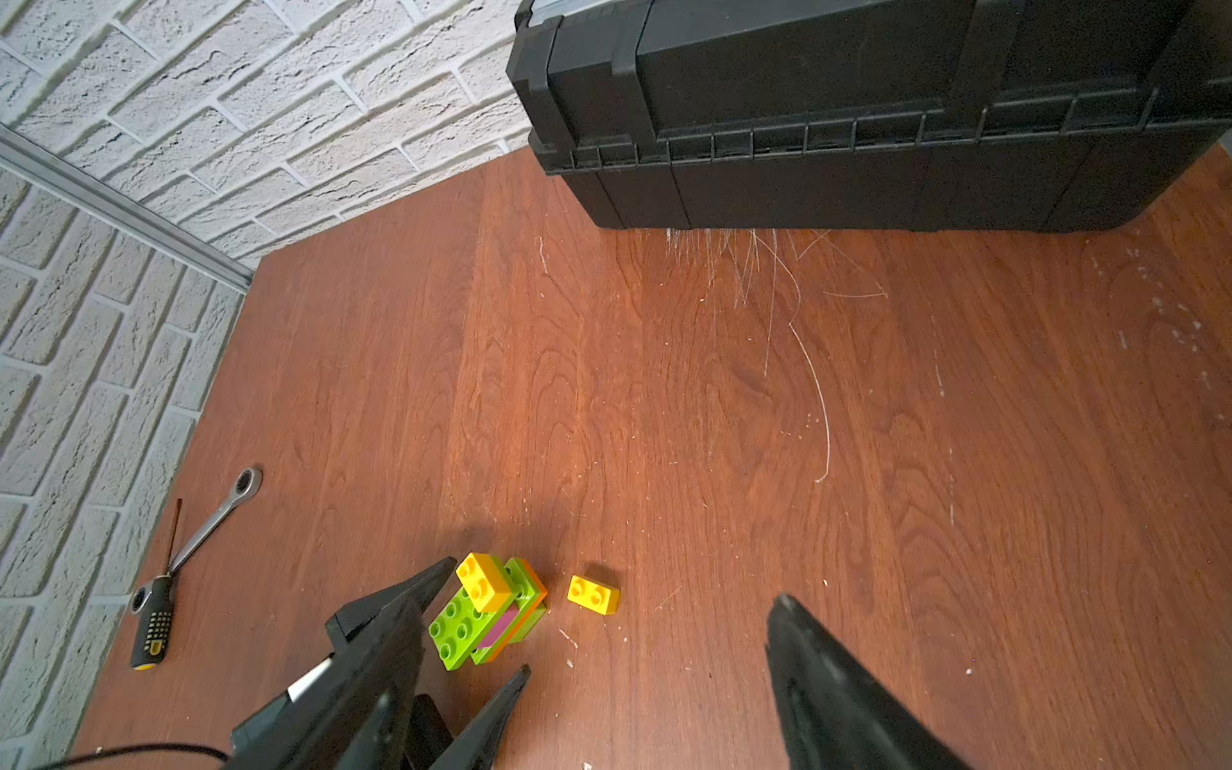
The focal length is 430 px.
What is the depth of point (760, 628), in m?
0.273
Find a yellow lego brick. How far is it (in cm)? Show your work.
Pixel: (592, 595)
Opposite edges: (569, 588), (617, 604)
Size in pixels = √((617 − 569)² + (604 − 588)²) = 51 px
True size ≈ 3.7 cm
Depth = focal length × true size / size in pixels = 430 × 3.7 / 51 = 31.2 cm
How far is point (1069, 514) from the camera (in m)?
0.234
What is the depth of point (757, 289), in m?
0.354
